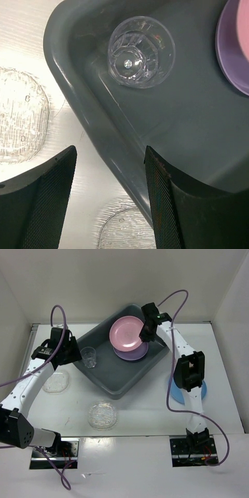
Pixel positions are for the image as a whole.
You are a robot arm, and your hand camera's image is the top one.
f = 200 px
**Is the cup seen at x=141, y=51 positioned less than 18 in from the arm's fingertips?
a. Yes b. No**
a

